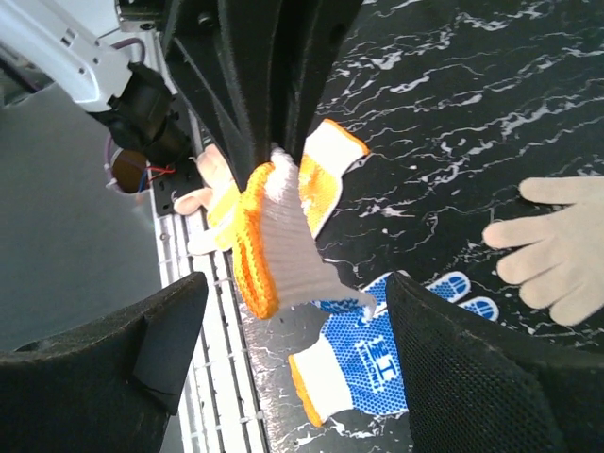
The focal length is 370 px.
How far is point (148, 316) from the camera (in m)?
0.093
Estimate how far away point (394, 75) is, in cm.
51.3
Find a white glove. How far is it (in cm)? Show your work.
Position in the image: (559, 268)
Opposite edges: (543, 178), (543, 308)
Size in pixels = 308 - 178 = 130 px
Physical size ≈ 14.5 cm
Distance from the camera = focal length * physical size / size in pixels = 370 * 14.5 / 130 = 41.3 cm
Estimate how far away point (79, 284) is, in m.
0.508
